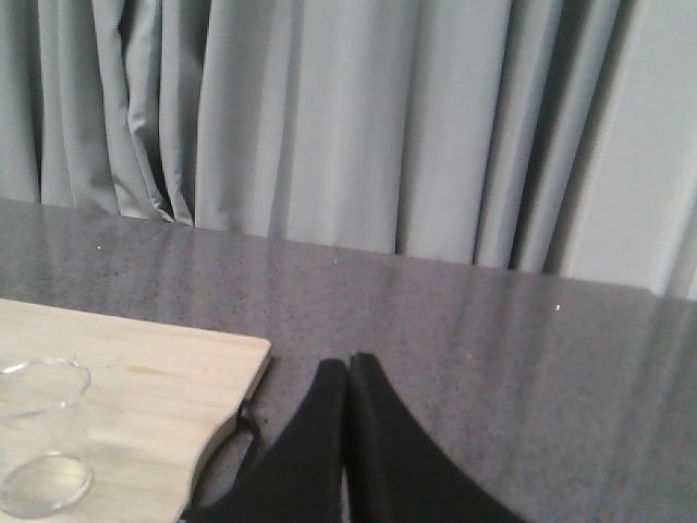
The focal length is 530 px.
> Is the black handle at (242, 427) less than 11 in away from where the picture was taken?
No.
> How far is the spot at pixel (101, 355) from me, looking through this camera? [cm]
Approx. 39.5 cm.
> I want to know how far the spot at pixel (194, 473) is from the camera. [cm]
Approx. 29.8 cm.
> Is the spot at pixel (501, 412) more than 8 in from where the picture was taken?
Yes.
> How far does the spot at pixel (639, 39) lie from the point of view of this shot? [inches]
Approx. 25.7 in.
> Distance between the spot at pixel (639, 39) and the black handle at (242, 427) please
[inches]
Approx. 25.1 in.
